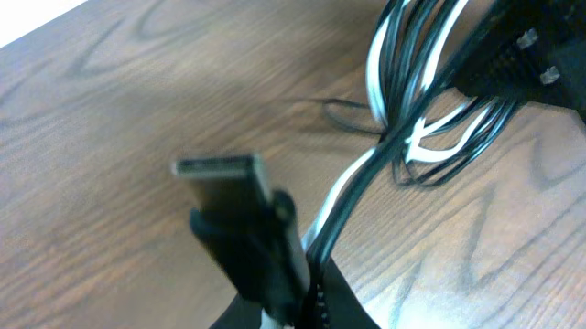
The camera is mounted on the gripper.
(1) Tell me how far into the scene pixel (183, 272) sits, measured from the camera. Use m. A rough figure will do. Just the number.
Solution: 0.29
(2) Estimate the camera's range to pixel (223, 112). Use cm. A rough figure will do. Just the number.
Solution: 35
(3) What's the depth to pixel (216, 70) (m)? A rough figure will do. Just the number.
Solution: 0.37
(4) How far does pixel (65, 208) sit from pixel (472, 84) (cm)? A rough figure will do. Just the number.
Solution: 39
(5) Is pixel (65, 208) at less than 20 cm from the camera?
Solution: No.
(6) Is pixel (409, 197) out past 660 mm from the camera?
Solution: No.
